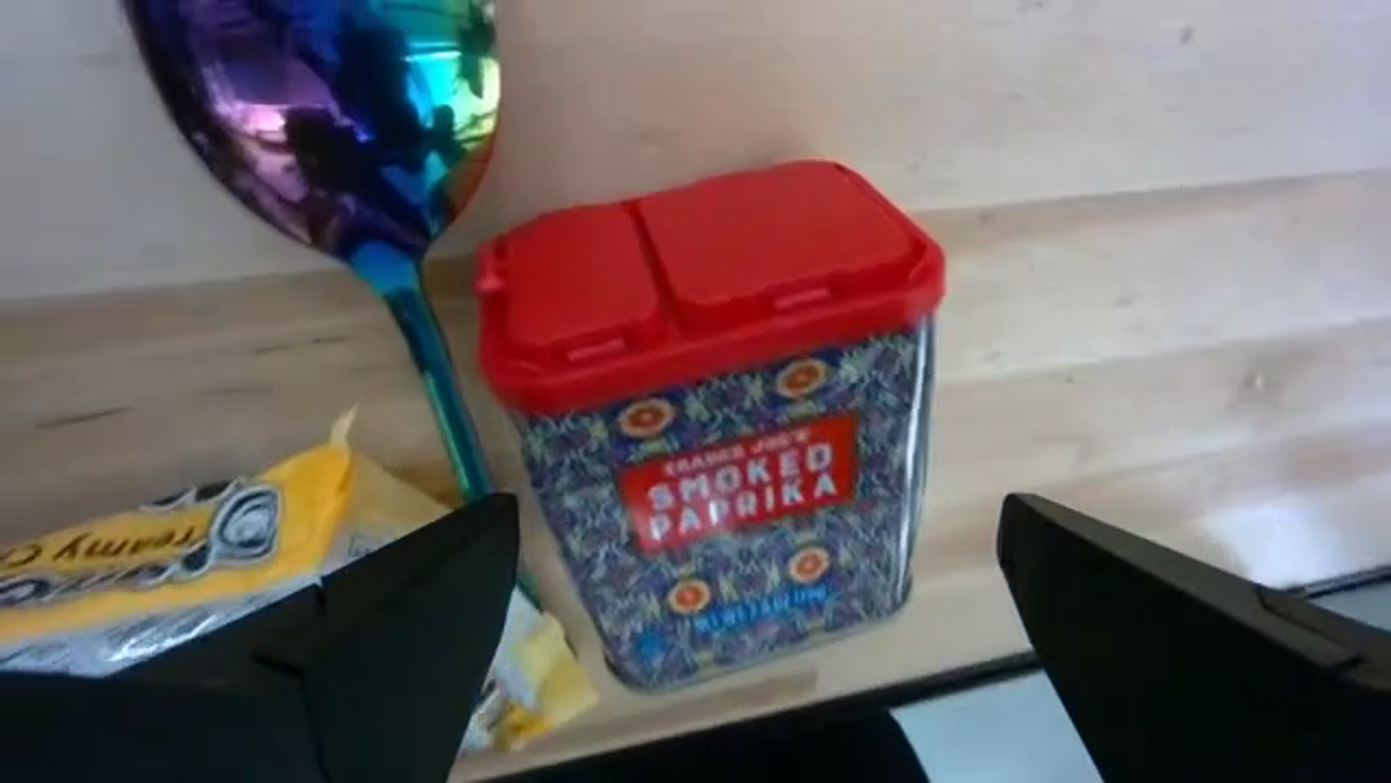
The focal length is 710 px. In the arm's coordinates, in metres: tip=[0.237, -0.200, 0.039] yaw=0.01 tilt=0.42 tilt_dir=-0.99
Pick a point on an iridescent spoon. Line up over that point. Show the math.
Iridescent spoon: at (348, 131)
Spot straight below the gripper: (757, 497)
Gap right in the picture ≈ -0.049 m
Gap up in the picture ≈ 0.053 m
Picture right, in the arm's axes = (cos(yaw), sin(yaw)) = (cos(0.01), sin(0.01)) = (1.000, 0.010)
Picture up, in the arm's axes = (-sin(yaw), cos(yaw)) = (-0.010, 1.000)
Move = gap right × picture right + gap up × picture up = -0.049 × (1.000, 0.010) + 0.053 × (-0.010, 1.000) = (-0.050, 0.053) m
Goal = tip + move = (0.237, -0.200) + (-0.050, 0.053) = (0.187, -0.147) m
Distance to move = √((-0.050)² + 0.053²) = 0.073 m
Lined up already (within 0.02 m)? 0.073 ≥ 0.02, so no
